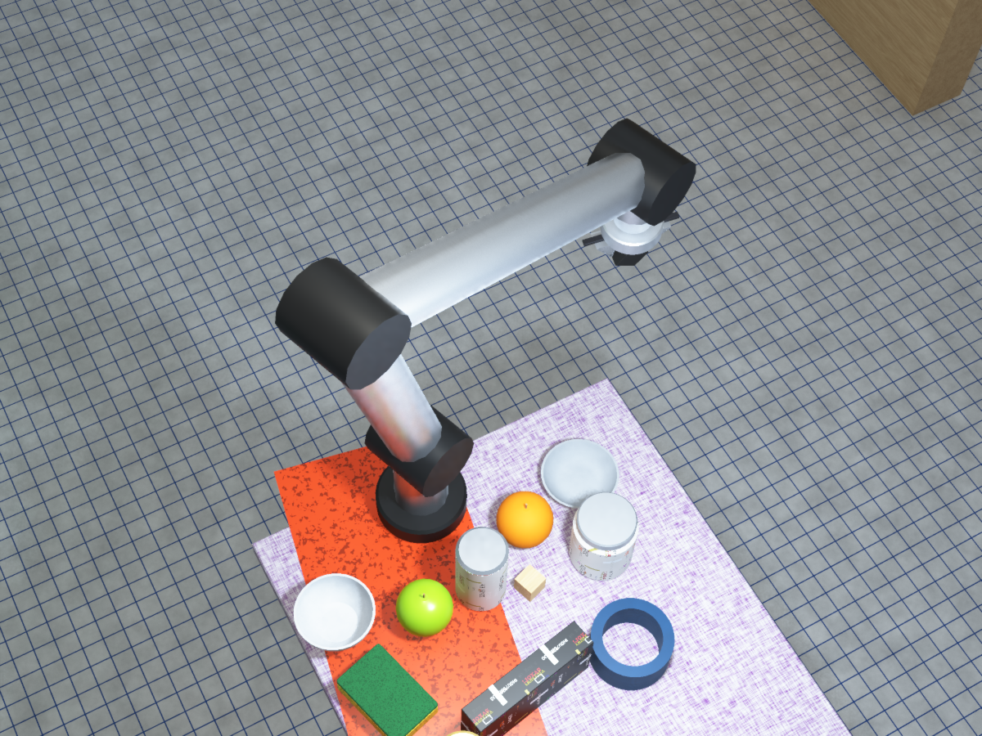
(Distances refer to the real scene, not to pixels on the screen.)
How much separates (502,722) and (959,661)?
1338 millimetres

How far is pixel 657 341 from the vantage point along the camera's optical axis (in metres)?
3.131

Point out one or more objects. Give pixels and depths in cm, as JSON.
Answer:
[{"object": "cube", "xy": [529, 583], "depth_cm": 188.6}, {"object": "box", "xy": [529, 684], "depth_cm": 175.4}]

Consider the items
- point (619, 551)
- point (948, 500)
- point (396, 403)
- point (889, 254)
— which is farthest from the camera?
point (889, 254)

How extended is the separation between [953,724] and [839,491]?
0.501 m

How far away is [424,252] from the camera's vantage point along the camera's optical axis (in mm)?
1529

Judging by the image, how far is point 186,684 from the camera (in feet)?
8.893

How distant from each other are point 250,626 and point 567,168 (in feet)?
4.223

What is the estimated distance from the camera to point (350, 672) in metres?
1.818

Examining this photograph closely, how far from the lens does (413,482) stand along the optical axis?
5.900 ft

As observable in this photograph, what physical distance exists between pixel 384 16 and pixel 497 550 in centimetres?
212.7

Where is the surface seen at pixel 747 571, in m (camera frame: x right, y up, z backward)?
(0.498, -0.395, -2.856)

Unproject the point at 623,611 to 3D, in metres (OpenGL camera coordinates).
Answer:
(0.168, -0.307, -1.856)

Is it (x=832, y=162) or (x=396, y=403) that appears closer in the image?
(x=396, y=403)

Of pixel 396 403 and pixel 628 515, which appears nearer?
pixel 396 403

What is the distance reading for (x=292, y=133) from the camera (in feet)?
11.190

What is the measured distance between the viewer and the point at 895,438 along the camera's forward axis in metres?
3.019

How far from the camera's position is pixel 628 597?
1910 millimetres
